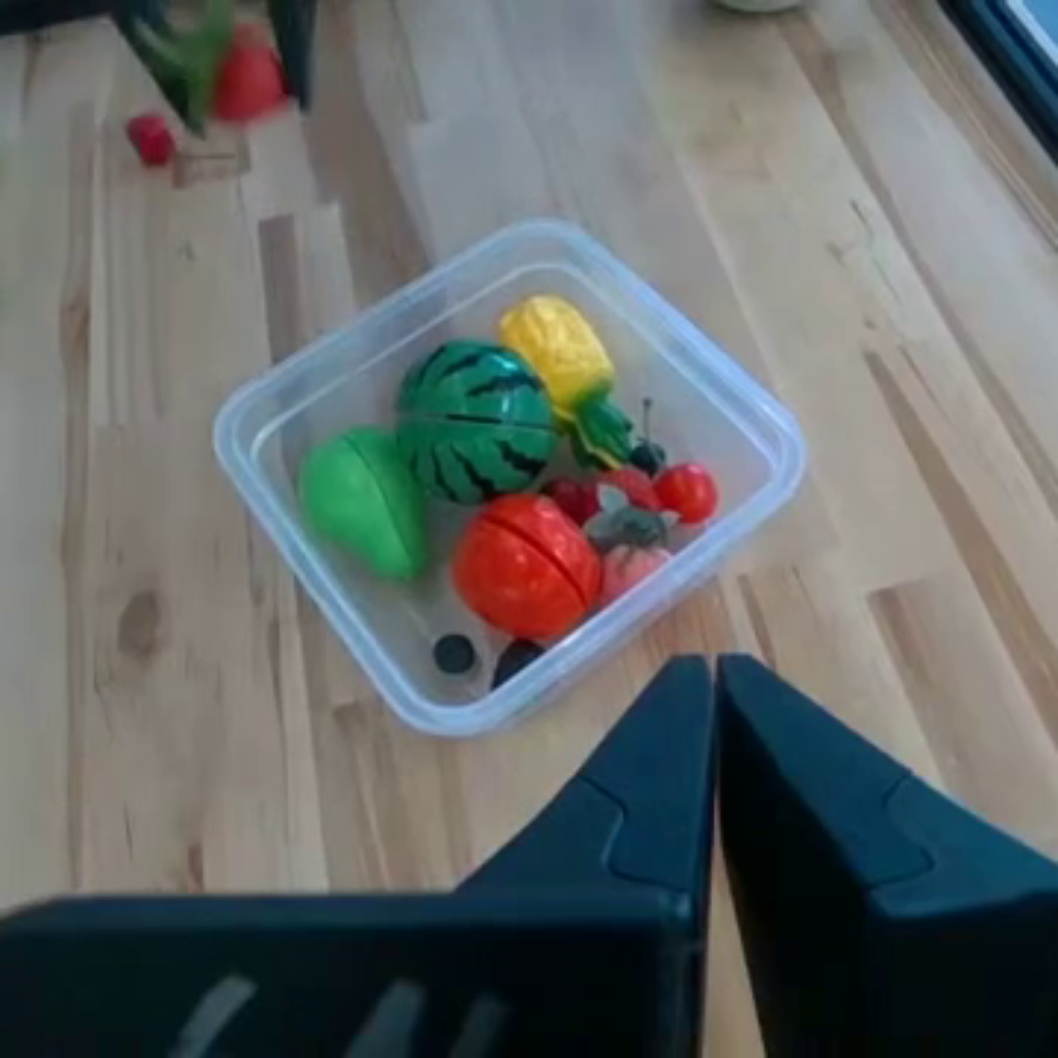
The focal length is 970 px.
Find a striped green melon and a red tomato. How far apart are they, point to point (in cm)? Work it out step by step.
Striped green melon: pixel (477, 439), depth ≈ 36.2 cm
Red tomato: pixel (530, 574), depth ≈ 34.6 cm
Difference in the image plane ≈ 5.4 cm
Depth difference = 36.2 - 34.6 = 1.6 cm
Total distance = √(difference in the image plane² + depth difference²) = √(5.4² + 1.6²) = 5.6 cm
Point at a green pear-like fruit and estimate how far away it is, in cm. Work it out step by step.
Position in the image: (360, 495)
Opposite edges: (331, 441), (400, 578)
Apparent size = √((400 - 331)² + (578 - 441)²) = 153 px
Physical size ≈ 6.0 cm
Distance = focal length × physical size / apparent size = 970 × 6.0 / 153 = 38.0 cm
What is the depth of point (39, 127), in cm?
53.6
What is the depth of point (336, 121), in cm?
52.6
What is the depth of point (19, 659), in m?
0.386
